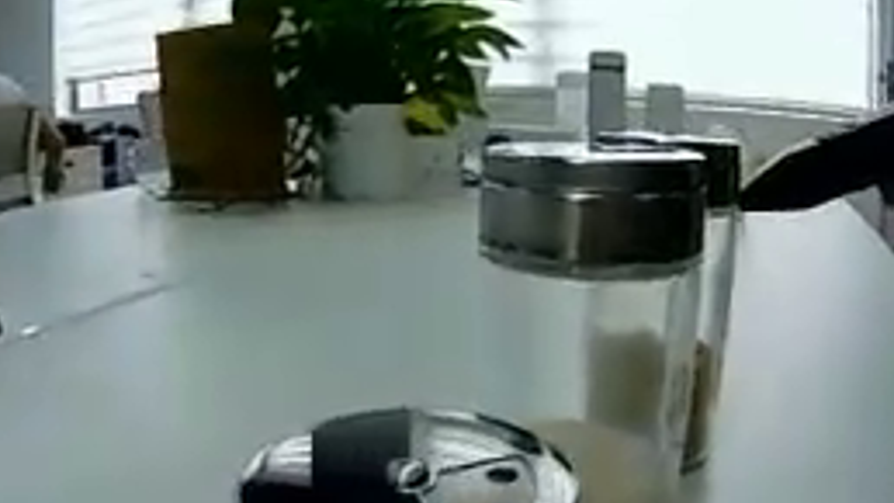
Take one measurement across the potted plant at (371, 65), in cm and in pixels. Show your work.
True size ≈ 29.3 cm
Opposite edges: (281, 98), (490, 23)
Size in pixels = √((490 - 281)² + (98 - 23)²) = 222 px
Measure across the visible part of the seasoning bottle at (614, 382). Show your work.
True size ≈ 4.4 cm
Opposite edges: (497, 375), (688, 387)
Size in pixels = √((688 - 497)² + (387 - 375)²) = 191 px
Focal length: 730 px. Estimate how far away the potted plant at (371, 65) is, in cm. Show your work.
Depth = focal length · true size / size in pixels = 730 · 29.3 / 222 = 96.3 cm
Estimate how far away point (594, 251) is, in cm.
14.4
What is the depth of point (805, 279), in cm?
55.3
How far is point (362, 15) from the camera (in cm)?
90.6
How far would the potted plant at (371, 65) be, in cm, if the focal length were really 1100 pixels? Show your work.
Depth = focal length · true size / size in pixels = 1100 · 29.3 / 222 = 145.2 cm
